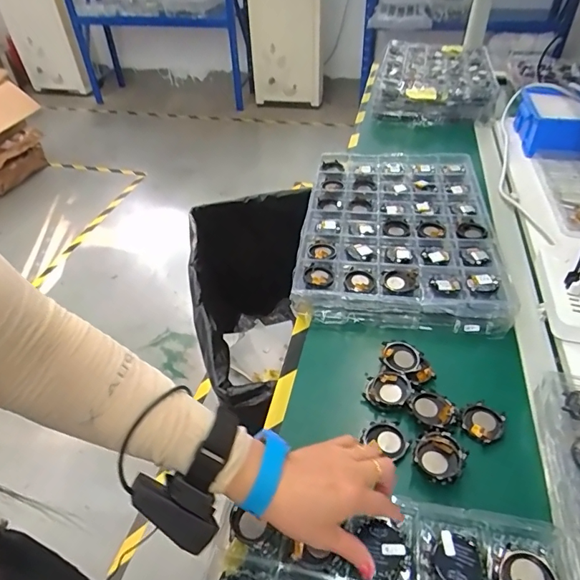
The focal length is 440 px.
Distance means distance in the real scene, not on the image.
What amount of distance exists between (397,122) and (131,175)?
194.9cm

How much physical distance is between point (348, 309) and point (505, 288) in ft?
0.73

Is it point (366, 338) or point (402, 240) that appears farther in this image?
point (402, 240)

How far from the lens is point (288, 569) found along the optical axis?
384mm

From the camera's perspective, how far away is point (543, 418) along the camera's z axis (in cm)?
47.3

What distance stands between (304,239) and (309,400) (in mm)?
260

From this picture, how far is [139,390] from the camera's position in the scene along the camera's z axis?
0.33 meters

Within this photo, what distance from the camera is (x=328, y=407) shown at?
0.57m

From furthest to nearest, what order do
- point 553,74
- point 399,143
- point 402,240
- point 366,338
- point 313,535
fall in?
point 553,74 → point 399,143 → point 402,240 → point 366,338 → point 313,535

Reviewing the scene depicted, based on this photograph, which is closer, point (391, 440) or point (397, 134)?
point (391, 440)

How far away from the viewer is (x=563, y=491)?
0.41m

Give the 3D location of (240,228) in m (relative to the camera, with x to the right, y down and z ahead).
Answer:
(-0.153, -0.188, 1.348)

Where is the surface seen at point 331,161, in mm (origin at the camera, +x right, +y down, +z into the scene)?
(87, -268, 918)

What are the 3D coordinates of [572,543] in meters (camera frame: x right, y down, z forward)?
(0.242, 0.218, 0.377)

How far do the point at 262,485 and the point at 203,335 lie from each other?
457mm

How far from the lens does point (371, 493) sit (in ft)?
1.23

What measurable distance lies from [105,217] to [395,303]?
6.625 feet

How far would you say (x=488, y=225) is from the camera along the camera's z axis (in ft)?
2.35

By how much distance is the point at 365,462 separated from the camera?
38.7 centimetres

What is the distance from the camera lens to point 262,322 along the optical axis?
132.9cm

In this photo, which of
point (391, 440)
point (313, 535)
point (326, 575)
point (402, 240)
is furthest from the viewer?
point (402, 240)

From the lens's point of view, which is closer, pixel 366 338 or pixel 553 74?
pixel 366 338

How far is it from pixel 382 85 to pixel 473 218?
590 millimetres
